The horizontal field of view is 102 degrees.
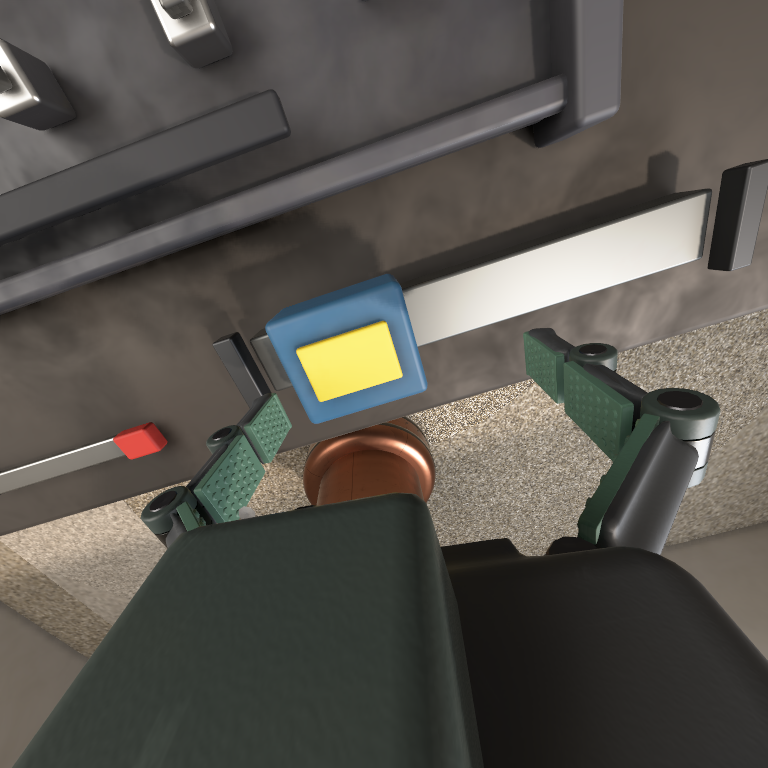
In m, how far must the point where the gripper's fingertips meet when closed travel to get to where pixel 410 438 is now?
0.963

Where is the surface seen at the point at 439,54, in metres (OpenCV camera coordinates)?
(0.032, -0.193, 0.179)

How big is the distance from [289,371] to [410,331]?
3.31 inches

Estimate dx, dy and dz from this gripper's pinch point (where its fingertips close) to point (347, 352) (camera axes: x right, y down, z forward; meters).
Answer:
(-0.030, -0.019, 0.022)

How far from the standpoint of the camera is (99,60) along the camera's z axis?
17.1 centimetres

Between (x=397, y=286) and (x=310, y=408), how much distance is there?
0.335 feet

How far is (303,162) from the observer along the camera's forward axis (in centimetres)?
19.7

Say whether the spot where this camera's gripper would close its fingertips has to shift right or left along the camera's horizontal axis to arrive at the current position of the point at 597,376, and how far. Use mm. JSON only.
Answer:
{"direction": "right", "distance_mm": 66}

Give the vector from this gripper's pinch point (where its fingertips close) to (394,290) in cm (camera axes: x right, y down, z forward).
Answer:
(-0.1, -5.6, 1.3)

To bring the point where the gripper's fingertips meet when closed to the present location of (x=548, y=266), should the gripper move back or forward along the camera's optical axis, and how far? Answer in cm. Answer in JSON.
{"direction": "forward", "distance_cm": 6.1}

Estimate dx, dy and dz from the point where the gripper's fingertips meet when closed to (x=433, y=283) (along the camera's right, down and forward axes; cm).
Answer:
(3.0, -7.6, 6.1)

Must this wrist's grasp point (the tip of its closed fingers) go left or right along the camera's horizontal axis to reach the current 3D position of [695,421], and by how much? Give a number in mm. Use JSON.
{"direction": "right", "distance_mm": 73}

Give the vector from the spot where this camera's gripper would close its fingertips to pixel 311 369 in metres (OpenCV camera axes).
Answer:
(-0.054, -0.009, 0.025)

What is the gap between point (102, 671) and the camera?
25mm

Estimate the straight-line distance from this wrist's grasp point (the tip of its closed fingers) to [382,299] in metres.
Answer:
0.054

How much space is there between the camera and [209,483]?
4.60 inches

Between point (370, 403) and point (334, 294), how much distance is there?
3.13 inches

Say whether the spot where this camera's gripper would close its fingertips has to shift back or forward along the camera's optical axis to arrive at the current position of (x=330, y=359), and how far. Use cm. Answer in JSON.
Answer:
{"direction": "forward", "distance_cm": 2.3}

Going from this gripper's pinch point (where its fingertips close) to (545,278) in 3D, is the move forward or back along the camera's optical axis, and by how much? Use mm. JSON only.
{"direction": "forward", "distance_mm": 65}

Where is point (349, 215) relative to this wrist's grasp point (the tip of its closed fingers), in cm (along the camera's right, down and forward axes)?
(-3.4, -13.0, 6.6)
